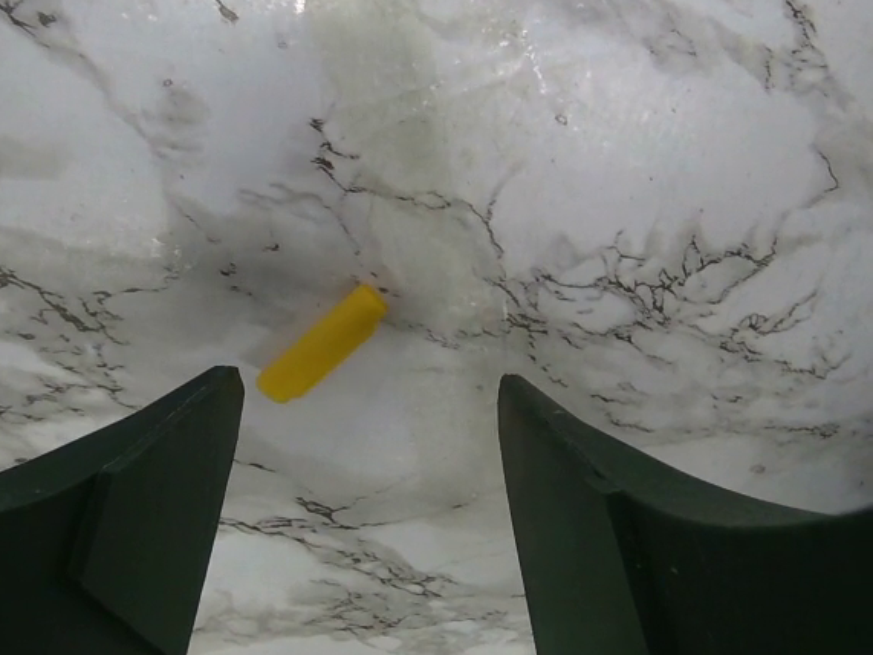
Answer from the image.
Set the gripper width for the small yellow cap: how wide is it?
About 0.014 m, judging by the image.
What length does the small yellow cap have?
About 0.046 m.
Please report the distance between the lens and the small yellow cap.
I'd estimate 0.174 m.
